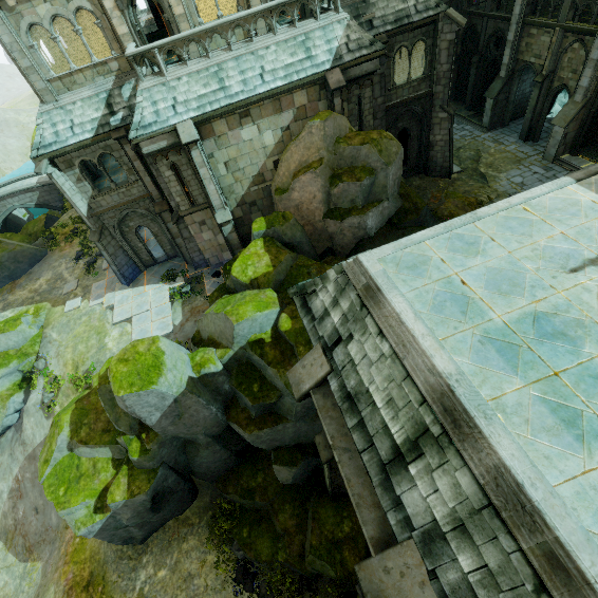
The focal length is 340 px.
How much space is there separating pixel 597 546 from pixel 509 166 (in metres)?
24.9

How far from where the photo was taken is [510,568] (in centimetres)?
384

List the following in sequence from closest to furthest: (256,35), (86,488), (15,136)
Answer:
1. (86,488)
2. (256,35)
3. (15,136)

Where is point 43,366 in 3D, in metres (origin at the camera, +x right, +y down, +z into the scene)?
(-14.49, 3.76, 18.70)

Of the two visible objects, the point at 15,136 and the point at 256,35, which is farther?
the point at 15,136

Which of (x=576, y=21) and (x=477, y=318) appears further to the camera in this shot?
(x=576, y=21)

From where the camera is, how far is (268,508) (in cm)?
1457

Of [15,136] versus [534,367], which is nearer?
[534,367]

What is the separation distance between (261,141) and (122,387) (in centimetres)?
1244

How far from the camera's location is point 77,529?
41.3 ft

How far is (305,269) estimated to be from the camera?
14042 mm

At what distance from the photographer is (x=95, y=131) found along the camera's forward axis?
15.2 m

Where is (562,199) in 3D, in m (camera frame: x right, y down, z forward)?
(4.86, -1.87, 6.41)

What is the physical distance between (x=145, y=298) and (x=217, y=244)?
18.0ft

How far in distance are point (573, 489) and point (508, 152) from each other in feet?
85.8

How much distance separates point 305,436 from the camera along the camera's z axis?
42.1 feet

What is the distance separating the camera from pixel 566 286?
5240 mm

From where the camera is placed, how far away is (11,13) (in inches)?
495

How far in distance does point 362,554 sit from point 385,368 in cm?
1052

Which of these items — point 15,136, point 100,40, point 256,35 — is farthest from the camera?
point 15,136

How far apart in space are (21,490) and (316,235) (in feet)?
72.1

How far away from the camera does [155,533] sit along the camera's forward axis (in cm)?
1534

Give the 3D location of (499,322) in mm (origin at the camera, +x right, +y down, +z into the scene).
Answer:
(2904, 332, 5075)
